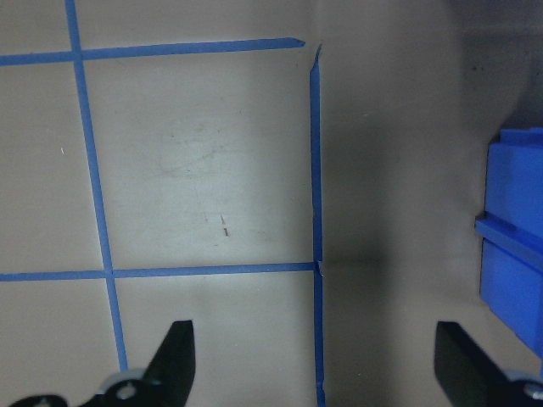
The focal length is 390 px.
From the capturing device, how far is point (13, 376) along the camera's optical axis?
489 millimetres

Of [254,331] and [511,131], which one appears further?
[254,331]

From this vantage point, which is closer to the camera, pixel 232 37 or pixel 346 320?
pixel 232 37

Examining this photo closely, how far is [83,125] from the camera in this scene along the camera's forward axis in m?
0.42

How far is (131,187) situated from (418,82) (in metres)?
0.32

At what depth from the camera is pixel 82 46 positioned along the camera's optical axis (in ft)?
1.32

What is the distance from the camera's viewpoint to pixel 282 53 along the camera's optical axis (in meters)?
0.40

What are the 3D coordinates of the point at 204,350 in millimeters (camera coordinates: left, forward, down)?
(85, 474, 177)

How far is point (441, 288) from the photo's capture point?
0.45 m

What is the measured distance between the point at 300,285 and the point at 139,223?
196mm

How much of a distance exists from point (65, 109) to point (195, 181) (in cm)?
15.5

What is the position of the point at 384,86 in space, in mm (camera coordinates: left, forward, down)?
(-112, 403, -120)

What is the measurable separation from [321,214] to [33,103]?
330 millimetres

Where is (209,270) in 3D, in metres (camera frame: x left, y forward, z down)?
(0.076, 0.452, 0.077)

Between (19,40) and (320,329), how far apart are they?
45.1 centimetres

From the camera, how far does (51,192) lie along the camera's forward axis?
43.6 centimetres

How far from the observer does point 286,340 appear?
46.8 cm

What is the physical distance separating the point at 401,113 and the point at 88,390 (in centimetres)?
49.8

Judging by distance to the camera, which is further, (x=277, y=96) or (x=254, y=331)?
(x=254, y=331)

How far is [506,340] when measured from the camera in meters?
0.46

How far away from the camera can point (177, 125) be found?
16.40 inches
